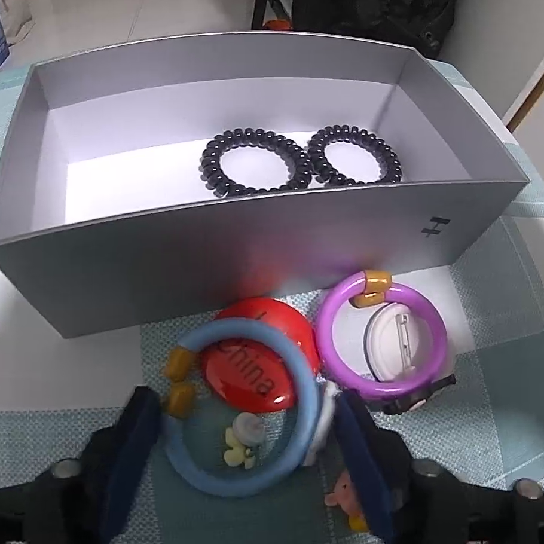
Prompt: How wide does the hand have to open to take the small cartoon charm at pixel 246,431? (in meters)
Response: 0.012 meters

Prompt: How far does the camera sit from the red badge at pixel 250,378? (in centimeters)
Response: 12.4 centimeters

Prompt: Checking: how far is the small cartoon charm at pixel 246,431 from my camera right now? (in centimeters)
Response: 11.4 centimeters

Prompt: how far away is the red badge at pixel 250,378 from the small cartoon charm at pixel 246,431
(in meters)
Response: 0.019 meters

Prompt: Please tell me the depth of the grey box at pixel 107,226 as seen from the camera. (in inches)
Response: 3.1 inches

